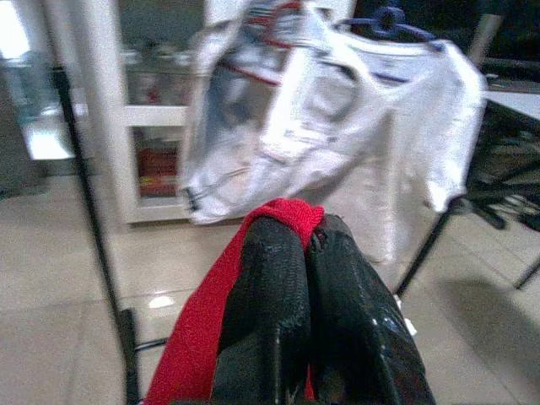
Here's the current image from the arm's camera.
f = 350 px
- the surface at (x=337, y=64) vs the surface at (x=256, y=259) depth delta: 0.410 m
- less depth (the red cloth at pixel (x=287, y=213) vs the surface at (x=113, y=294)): the red cloth at pixel (x=287, y=213)
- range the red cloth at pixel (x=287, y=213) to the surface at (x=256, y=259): 0.018 m
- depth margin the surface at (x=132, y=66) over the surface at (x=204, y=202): 0.476 m
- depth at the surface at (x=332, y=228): 0.081 m
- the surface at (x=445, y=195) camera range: 0.608 m
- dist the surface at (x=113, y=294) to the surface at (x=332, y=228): 0.692 m
